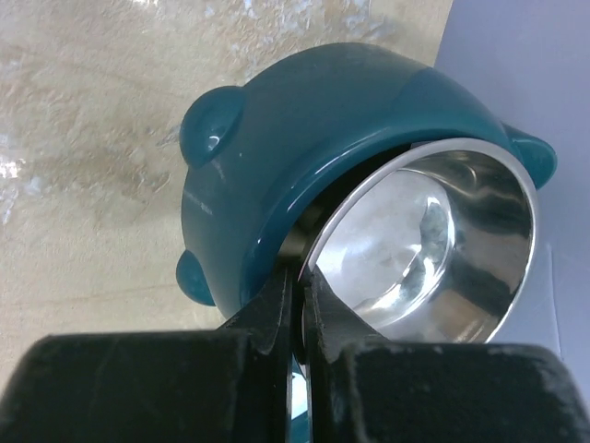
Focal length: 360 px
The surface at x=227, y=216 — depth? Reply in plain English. 12.8 centimeters, roughly.
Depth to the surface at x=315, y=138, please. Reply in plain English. 11.6 centimeters.
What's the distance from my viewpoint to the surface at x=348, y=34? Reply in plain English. 16.1 centimeters from the camera.
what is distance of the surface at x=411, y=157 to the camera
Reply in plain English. Maybe 11.8 centimeters.
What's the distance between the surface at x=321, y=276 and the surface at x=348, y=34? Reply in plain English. The distance is about 11.0 centimeters.
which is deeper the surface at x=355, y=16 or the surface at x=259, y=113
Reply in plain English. The surface at x=355, y=16 sits farther back.
